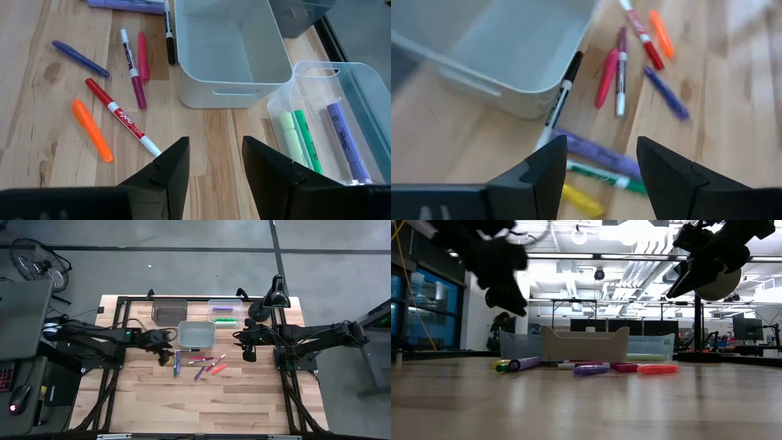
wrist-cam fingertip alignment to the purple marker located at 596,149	Left 0 centimeters and down 6 centimeters.
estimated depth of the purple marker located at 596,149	23 centimeters.
